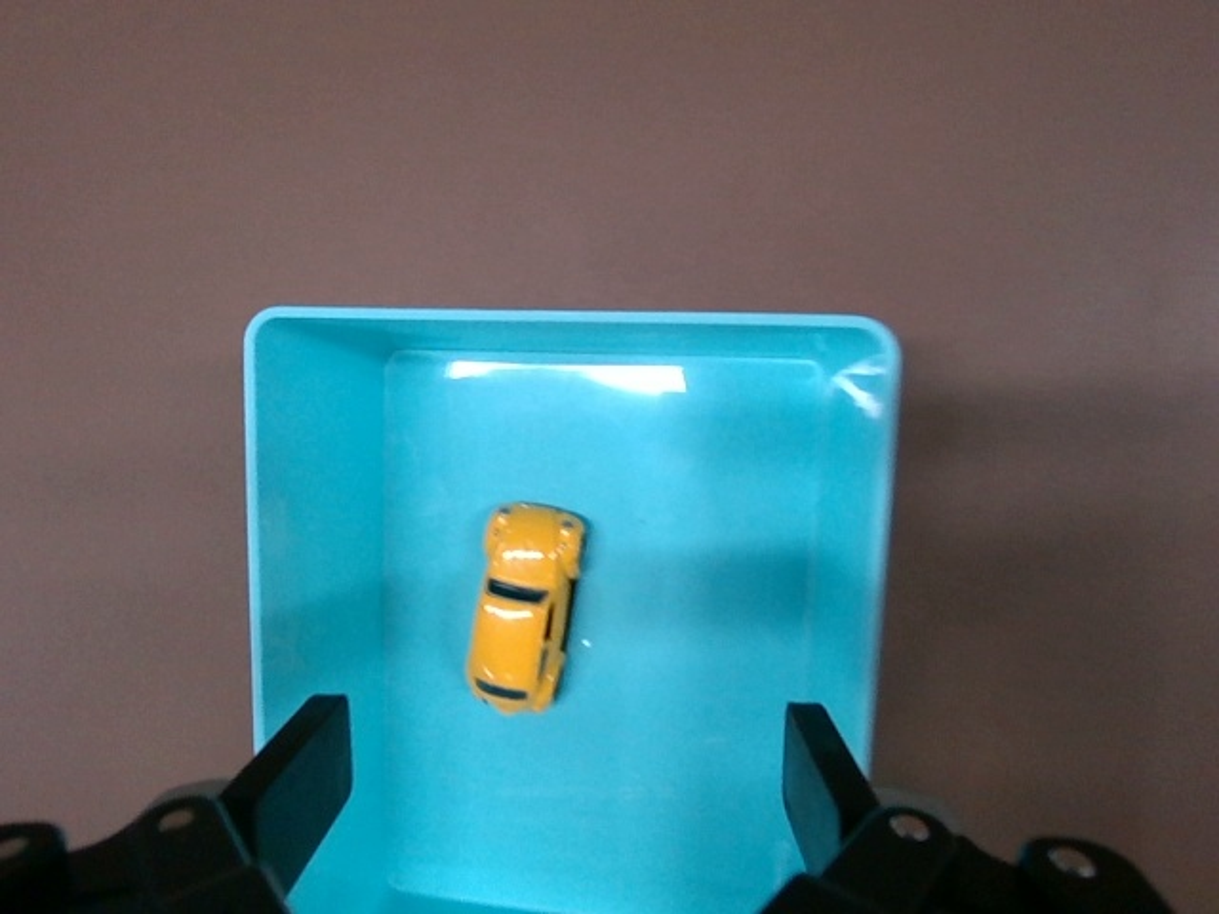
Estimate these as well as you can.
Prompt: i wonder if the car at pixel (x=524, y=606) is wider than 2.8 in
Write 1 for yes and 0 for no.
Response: 0

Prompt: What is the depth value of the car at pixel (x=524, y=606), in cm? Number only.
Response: 34.6

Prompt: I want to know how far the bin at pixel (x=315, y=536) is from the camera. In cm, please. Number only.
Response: 33.1

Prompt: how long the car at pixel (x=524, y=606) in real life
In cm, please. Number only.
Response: 10.3

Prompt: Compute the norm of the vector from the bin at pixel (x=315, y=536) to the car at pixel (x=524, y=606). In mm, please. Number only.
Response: 100

